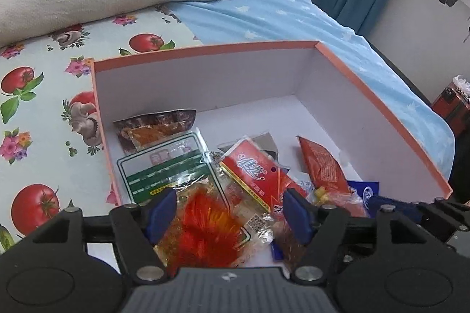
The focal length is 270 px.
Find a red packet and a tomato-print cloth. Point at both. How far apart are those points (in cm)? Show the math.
Red packet: pixel (245, 162), depth ≈ 31.4 cm
Tomato-print cloth: pixel (22, 137), depth ≈ 29.2 cm
Gap in the image plane ≈ 31.0 cm
Depth gap = 31.4 - 29.2 = 2.2 cm
Total distance = √(gap in the image plane² + depth gap²) = √(31.0² + 2.2²) = 31.1 cm
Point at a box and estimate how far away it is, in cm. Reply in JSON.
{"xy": [287, 89], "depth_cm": 46.0}
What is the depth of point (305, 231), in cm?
10.2
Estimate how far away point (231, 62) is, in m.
0.354
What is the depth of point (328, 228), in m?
0.084
